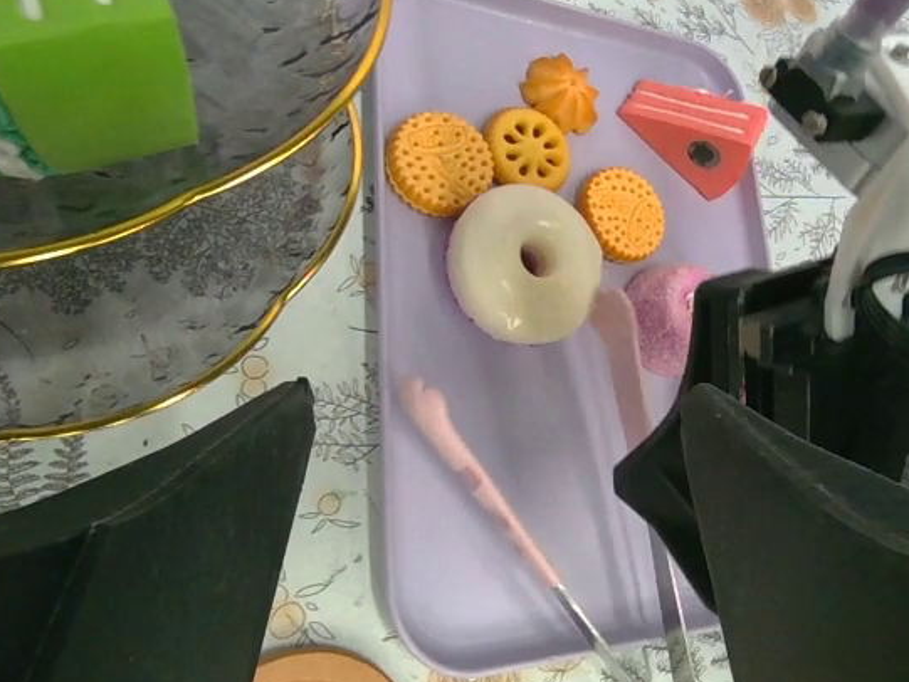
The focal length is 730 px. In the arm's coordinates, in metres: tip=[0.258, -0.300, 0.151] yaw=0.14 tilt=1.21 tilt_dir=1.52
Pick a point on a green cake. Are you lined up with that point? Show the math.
Green cake: at (42, 73)
Spot straight below the gripper: (326, 455)
Error right in the picture: about -0.088 m
Error up in the picture: about 0.044 m
Picture right, in the arm's axes = (cos(yaw), sin(yaw)) = (cos(0.14), sin(0.14)) = (0.990, 0.140)
Picture up, in the arm's axes = (-sin(yaw), cos(yaw)) = (-0.140, 0.990)
Move = error right * picture right + error up * picture up = -0.088 * (0.990, 0.140) + 0.044 * (-0.140, 0.990) = (-0.093, 0.031) m
Goal = tip + move = (0.258, -0.300) + (-0.093, 0.031) = (0.165, -0.269) m
Length of the move = sqrt((-0.093)^2 + 0.031^2) = 0.098 m
Lined up (within 0.02 m)? 0.098 >= 0.02, so no
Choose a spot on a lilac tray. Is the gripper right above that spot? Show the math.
Lilac tray: at (472, 612)
Spot straight below the gripper: (326, 455)
Error right in the picture: about 0.061 m
Error up in the picture: about -0.058 m
Picture right, in the arm's axes = (cos(yaw), sin(yaw)) = (cos(0.14), sin(0.14)) = (0.990, 0.140)
Picture up, in the arm's axes = (-sin(yaw), cos(yaw)) = (-0.140, 0.990)
Move = error right * picture right + error up * picture up = 0.061 * (0.990, 0.140) + (-0.058) * (-0.140, 0.990) = (0.069, -0.049) m
Goal = tip + move = (0.258, -0.300) + (0.069, -0.049) = (0.327, -0.349) m
Length of the move = sqrt(0.069^2 + (-0.049)^2) = 0.085 m
Lined up (within 0.02 m)? 0.085 >= 0.02, so no
